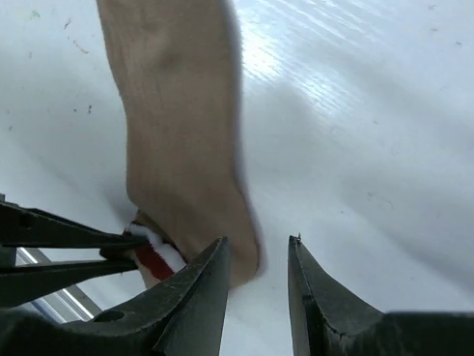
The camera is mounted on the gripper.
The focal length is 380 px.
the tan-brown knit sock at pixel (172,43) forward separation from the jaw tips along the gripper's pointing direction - 109 mm
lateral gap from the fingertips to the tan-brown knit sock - left: 48 mm
